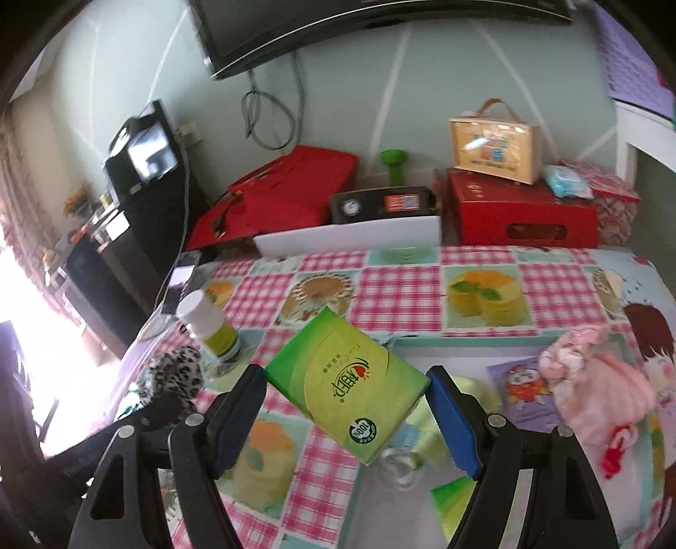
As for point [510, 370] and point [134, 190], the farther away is point [134, 190].
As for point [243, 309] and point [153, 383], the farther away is point [243, 309].
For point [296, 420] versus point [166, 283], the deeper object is point [166, 283].
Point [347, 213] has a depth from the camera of 47.7 cm.
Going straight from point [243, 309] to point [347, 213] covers 26.2 cm.
